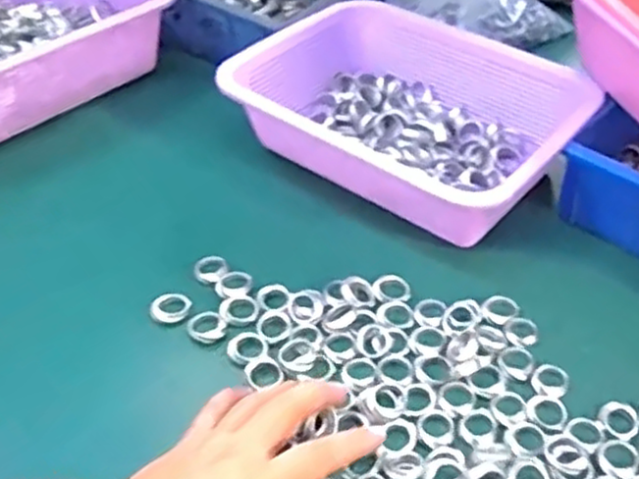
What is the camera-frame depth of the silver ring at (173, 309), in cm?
49.7
